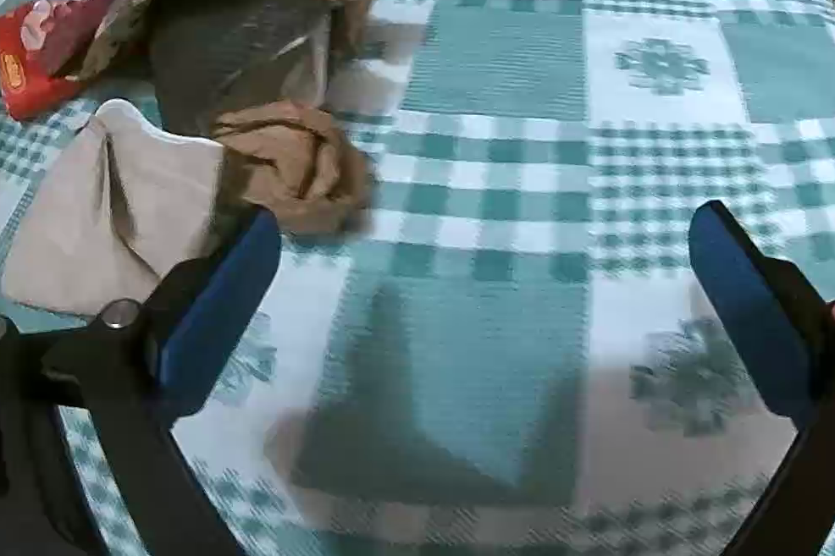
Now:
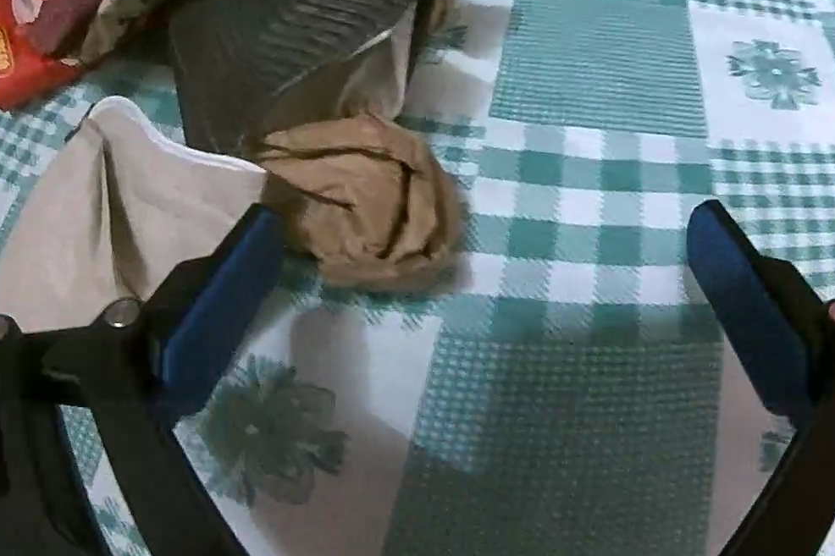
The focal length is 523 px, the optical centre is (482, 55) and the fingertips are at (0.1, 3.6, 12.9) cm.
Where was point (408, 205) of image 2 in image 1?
[318, 163]
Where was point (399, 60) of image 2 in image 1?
[318, 63]
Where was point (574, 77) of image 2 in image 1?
[474, 76]
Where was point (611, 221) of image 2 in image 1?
[494, 186]
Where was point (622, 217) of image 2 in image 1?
[504, 183]
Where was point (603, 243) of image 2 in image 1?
[486, 203]
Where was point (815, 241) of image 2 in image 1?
[688, 204]
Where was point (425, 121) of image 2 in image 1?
[345, 113]
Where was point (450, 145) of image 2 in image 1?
[364, 131]
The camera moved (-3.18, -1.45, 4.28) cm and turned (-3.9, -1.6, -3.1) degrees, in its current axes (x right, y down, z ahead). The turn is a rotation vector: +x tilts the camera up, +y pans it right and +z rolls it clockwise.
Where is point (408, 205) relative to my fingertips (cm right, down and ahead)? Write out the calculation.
Match in image 1: (318, 163)
Lens distortion: small
Corrected for the turn = (318, 163) rotated by (3.9, 1.6, 3.1) degrees = (331, 117)
Shift in y = 117 - 205 = -88 px
Pixels from centre = 117 - 55 = 62 px
Depth = (focal length × move down - pixels from centre × move ahead) / shift = (523 × (-1.45) - 62 × 4.28) / (-88) = (-758.35 - 265.36) / (-88) = -1023.71 / (-88) = 11.6 cm
Right of the camera ≈ -1.7 cm
Down from the camera ≈ 3.5 cm
From the fingertips = (right, down, depth) - fingertips = (-1.7, 3.5, 11.6) - (0.1, 3.6, 12.9) = (-1.8, -0.1, -1.3) cm
Between the fingers? yes
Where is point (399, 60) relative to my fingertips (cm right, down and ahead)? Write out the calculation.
Match in image 1: (318, 63)
Lens distortion: too large to triangulate
Depth ≈ 13.9 cm
Right of the camera = (x - centre x) × depth / focal length = (399 - 482) × 13.9 / 523 = -2.2 cm
Down from the camera = (y - centre y) × depth / focal length = (60 - 55) × 13.9 / 523 = 0.1 cm
From the fingertips = (right, down, depth) - fingertips = (-2.2, 0.1, 13.9) - (0.1, 3.6, 12.9) = (-2.3, -3.5, 1.0) cm
Between the fingers? no
